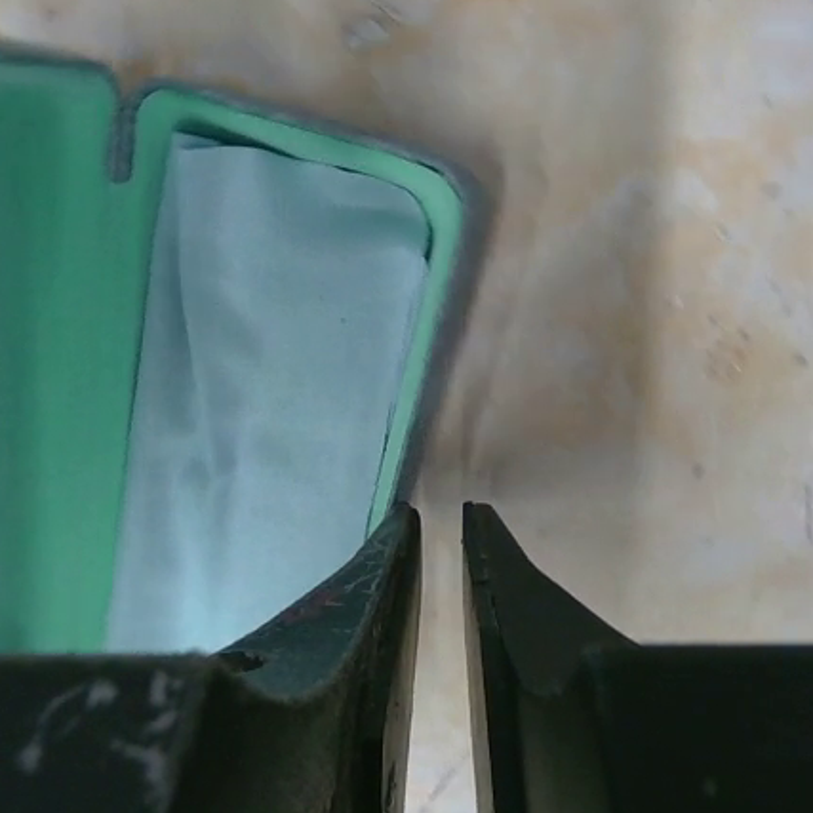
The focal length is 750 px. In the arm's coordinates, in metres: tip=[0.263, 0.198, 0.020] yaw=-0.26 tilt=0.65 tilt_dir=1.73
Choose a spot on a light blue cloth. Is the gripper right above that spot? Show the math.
Light blue cloth: at (286, 271)
Going straight down, the gripper lands at: (457, 498)
Error right in the picture ≈ -0.034 m
Error up in the picture ≈ 0.047 m
Picture right, in the arm's axes = (cos(yaw), sin(yaw)) = (cos(-0.26), sin(-0.26)) = (0.966, -0.257)
Picture up, in the arm's axes = (-sin(yaw), cos(yaw)) = (0.257, 0.966)
Move = error right · picture right + error up · picture up = -0.034 · (0.966, -0.257) + 0.047 · (0.257, 0.966) = (-0.021, 0.054) m
Goal = tip + move = (0.263, 0.198) + (-0.021, 0.054) = (0.242, 0.252) m
Length of the move = √((-0.021)² + 0.054²) = 0.058 m
Lined up (within 0.02 m)? 0.058 ≥ 0.02, so no
